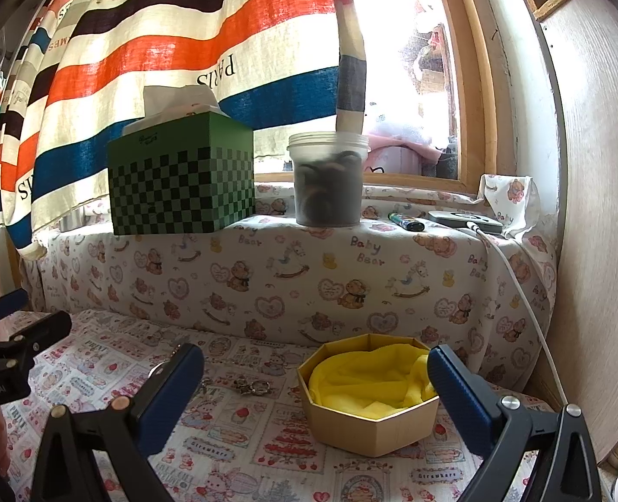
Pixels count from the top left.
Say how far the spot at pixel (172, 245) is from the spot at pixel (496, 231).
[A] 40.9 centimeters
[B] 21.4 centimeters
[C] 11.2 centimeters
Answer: [A]
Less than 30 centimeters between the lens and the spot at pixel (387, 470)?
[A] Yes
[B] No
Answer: [A]
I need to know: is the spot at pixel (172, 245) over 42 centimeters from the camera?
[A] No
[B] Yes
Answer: [A]
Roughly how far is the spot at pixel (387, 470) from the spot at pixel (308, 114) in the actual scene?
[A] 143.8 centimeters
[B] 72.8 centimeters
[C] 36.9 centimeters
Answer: [C]
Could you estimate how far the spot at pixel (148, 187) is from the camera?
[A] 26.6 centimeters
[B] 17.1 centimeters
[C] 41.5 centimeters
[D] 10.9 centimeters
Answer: [A]
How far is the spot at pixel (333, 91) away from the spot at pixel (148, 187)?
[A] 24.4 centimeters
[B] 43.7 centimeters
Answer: [A]
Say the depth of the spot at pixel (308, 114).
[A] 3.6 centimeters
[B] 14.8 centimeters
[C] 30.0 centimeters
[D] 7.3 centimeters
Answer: [C]
